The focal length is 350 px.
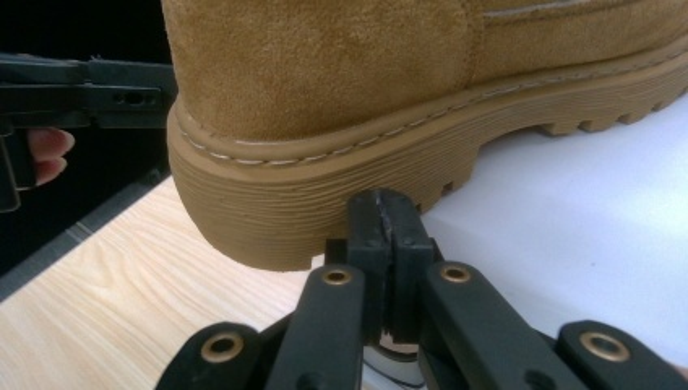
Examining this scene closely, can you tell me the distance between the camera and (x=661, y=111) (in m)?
0.168

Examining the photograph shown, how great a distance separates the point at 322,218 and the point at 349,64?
0.045 m

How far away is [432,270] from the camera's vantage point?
0.071m

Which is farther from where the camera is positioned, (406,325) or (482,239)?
(482,239)

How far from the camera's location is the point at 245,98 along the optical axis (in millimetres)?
104

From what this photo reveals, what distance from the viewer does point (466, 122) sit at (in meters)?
0.111

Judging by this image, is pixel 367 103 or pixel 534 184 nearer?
pixel 367 103

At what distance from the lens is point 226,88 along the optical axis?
0.093m

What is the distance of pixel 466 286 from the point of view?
6.6cm

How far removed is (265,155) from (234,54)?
3.1 centimetres

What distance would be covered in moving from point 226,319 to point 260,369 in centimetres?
26.8

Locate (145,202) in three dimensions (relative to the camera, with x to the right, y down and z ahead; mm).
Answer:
(-232, 9, 412)

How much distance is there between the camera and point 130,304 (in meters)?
0.319

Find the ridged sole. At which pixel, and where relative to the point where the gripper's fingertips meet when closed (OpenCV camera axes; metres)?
[325,202], offset (-0.014, -0.005, -0.015)

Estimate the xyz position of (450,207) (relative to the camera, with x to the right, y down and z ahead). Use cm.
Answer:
(4.3, 0.5, 14.2)

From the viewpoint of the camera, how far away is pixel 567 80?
0.432ft

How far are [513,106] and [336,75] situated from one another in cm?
6.5
